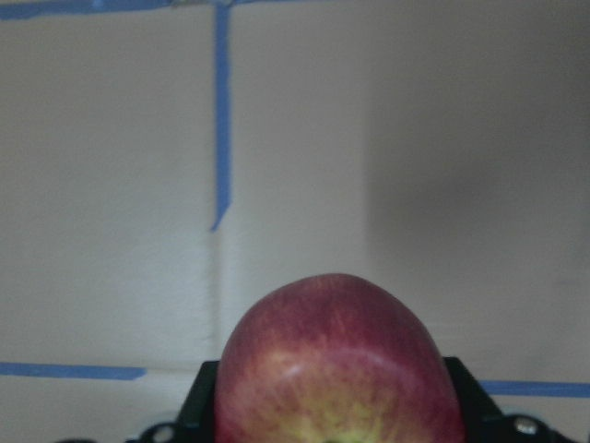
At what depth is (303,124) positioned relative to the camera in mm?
254

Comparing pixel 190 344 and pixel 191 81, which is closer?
pixel 191 81

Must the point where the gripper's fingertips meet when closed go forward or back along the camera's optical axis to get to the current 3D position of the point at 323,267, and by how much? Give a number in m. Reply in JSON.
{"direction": "forward", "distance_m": 0.107}

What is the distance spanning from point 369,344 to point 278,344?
0.026 m

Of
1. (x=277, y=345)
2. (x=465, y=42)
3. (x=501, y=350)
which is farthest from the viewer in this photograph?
(x=501, y=350)

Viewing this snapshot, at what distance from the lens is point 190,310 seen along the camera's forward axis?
27.9cm

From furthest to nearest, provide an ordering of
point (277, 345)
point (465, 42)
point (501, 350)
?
1. point (501, 350)
2. point (465, 42)
3. point (277, 345)

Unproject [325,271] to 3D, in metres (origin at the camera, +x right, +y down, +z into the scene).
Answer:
(0.016, 0.033, 0.266)

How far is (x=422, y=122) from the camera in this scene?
9.74 inches

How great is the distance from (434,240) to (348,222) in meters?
0.053

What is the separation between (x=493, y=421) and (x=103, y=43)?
0.276 m

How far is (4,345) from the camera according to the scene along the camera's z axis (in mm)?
297

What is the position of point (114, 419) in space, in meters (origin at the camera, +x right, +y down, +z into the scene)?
(-0.130, 0.140, 0.296)

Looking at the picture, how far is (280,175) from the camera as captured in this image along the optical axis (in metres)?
0.260

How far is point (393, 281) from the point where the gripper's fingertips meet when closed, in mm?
115

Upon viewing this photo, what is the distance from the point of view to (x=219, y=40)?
0.823ft

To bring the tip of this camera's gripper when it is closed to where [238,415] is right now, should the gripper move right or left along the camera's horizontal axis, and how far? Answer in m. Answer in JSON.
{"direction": "left", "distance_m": 0.028}

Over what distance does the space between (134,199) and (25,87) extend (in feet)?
0.322

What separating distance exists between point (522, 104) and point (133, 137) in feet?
0.760

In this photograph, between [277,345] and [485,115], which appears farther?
[485,115]

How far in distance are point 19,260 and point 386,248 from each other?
0.243 m

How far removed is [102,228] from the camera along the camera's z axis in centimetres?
27.7

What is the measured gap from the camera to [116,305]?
0.930 ft

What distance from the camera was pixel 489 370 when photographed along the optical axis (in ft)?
0.871

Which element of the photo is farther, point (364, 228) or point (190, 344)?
point (190, 344)

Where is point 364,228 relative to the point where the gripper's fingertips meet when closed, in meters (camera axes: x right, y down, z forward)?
(0.028, -0.054, 0.100)

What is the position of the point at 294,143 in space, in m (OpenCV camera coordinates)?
(-0.004, -0.045, 0.256)
